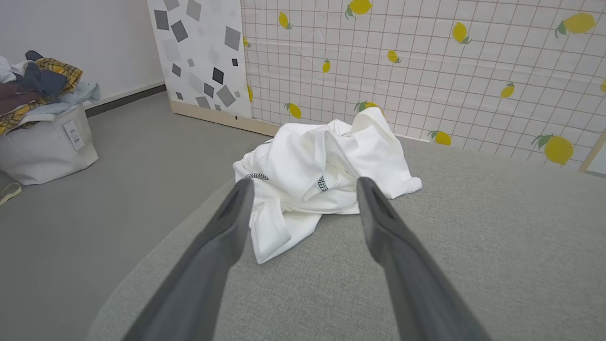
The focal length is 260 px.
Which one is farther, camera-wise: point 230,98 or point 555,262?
point 230,98
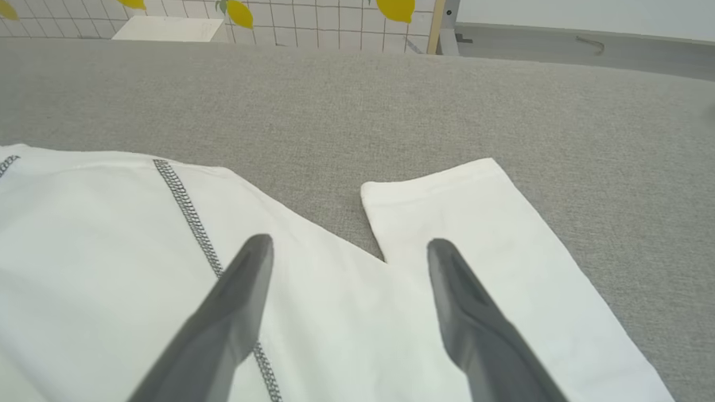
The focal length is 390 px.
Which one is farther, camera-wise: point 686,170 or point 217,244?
point 686,170
